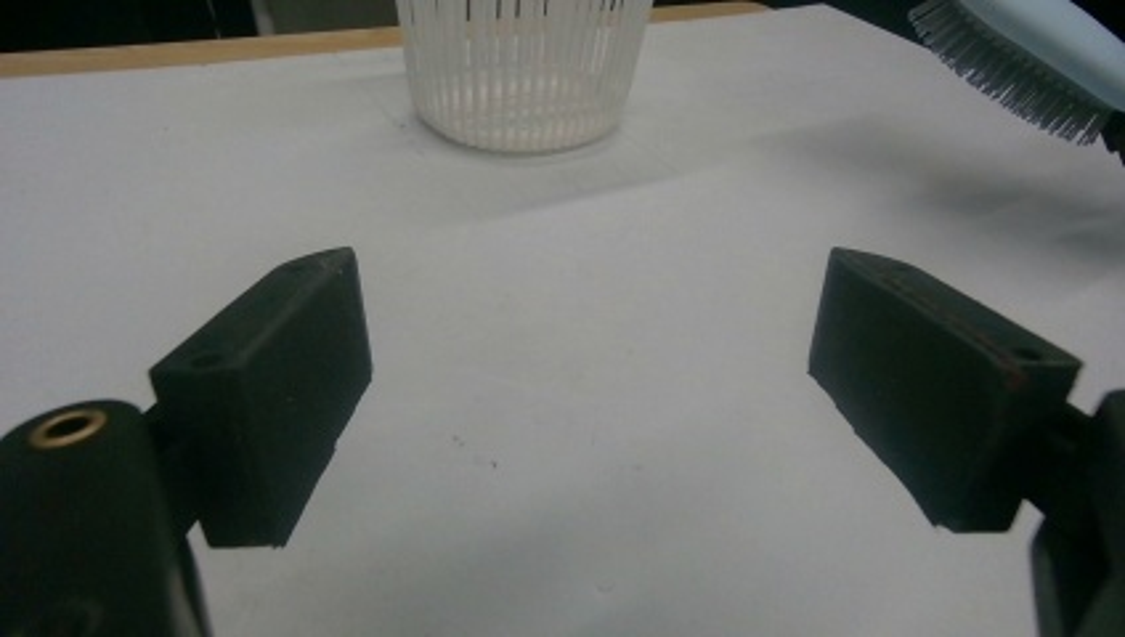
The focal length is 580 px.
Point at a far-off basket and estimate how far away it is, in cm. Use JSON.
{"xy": [521, 65], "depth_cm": 27.4}
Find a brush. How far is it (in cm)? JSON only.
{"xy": [1033, 51], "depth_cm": 26.2}
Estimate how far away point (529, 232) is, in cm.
26.3
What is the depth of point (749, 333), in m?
0.232
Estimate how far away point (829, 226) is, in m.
0.299
